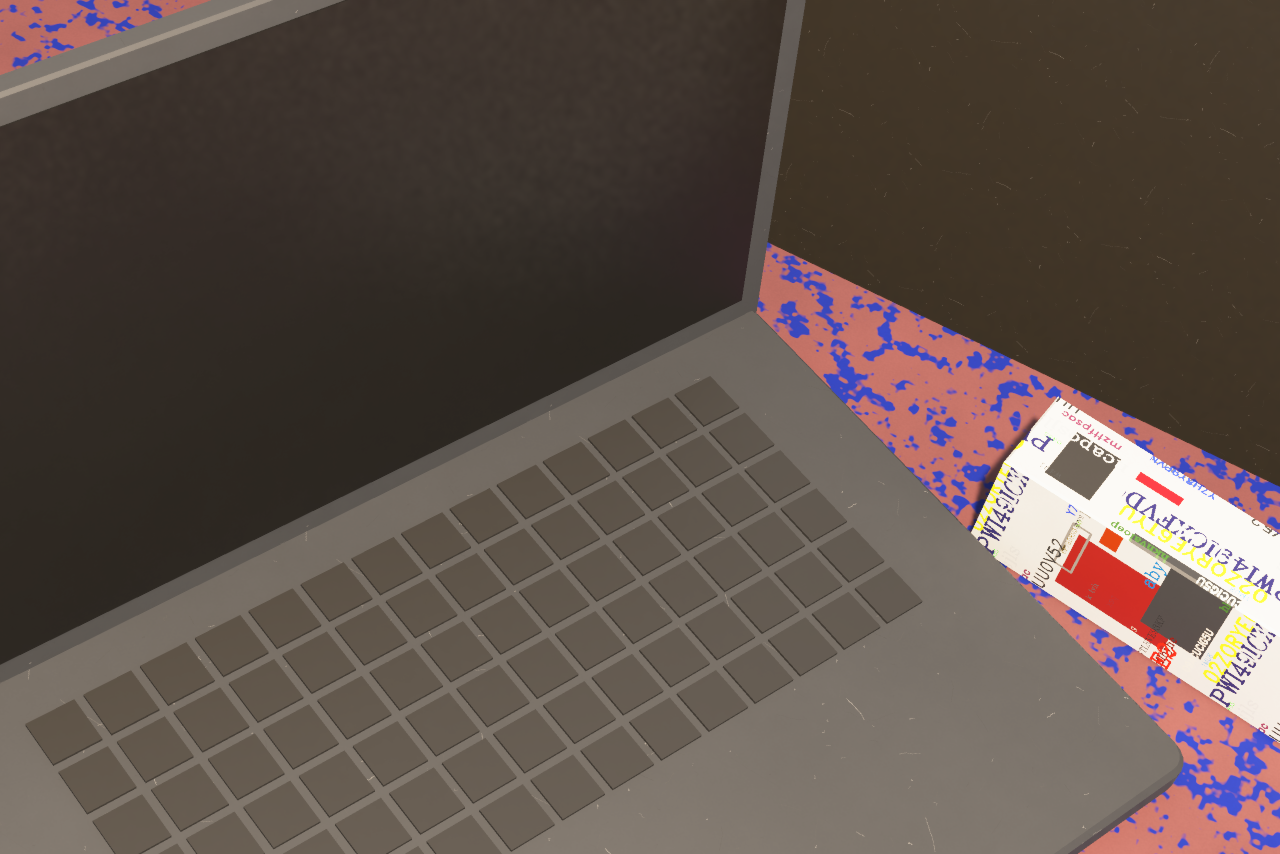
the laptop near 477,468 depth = 0.777 m
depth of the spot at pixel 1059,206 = 1.153 m
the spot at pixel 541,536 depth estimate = 0.763 m
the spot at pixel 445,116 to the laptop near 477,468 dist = 0.145 m
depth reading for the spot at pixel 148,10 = 0.906 m
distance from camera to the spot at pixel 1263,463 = 1.204 m
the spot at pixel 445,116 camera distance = 0.673 m
